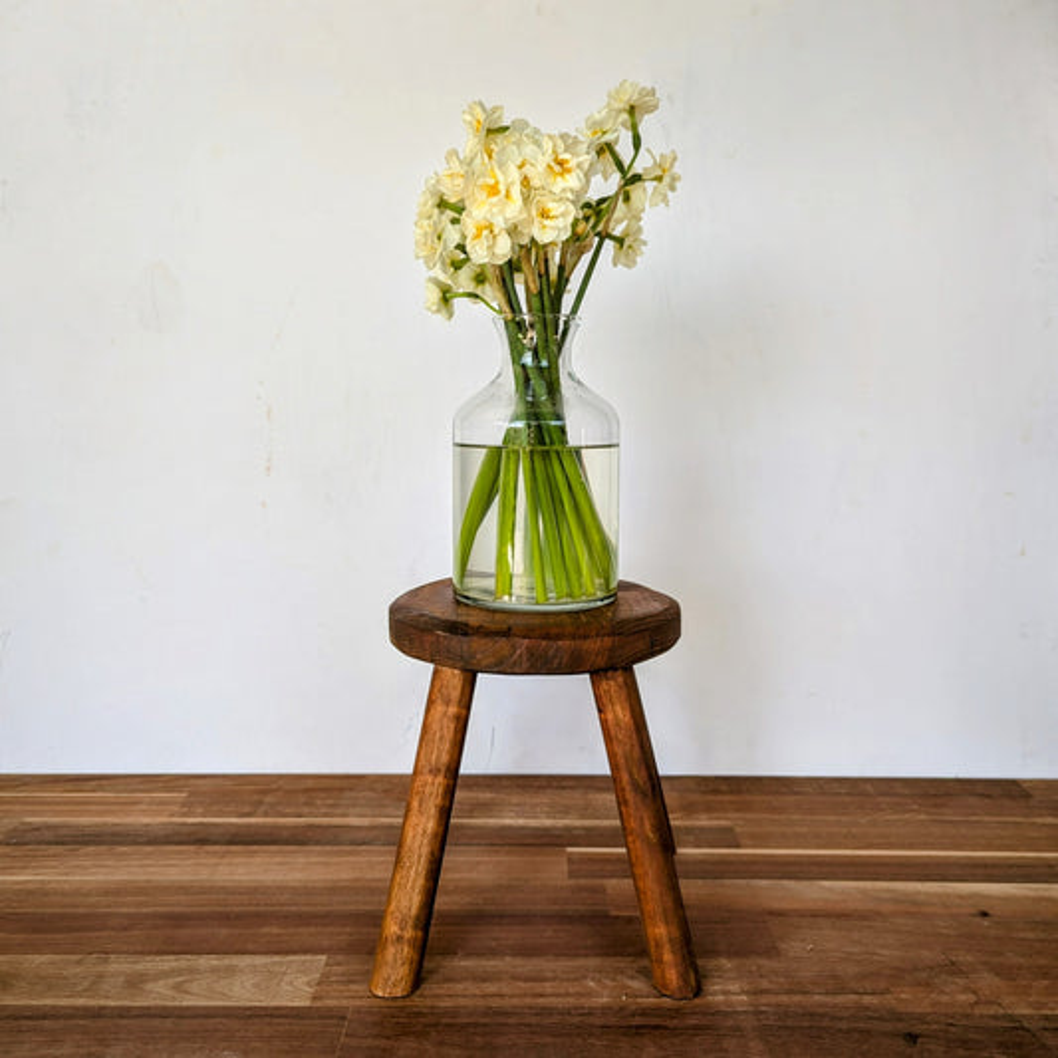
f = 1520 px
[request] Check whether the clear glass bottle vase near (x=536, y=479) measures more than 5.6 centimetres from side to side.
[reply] yes
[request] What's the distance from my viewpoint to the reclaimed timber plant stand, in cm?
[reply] 104.1 centimetres
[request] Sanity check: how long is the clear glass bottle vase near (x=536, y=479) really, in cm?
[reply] 20.4 centimetres
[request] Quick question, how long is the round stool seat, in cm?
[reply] 19.2 centimetres
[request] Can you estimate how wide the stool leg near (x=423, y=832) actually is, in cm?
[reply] 2.8 centimetres
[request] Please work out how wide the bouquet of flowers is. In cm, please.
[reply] 14.5 centimetres
